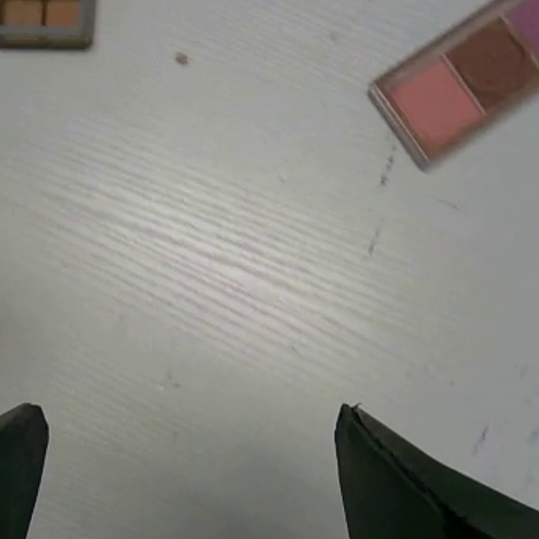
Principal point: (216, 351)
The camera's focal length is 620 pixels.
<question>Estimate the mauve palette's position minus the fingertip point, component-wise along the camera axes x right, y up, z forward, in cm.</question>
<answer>(13.5, 15.1, 13.5)</answer>
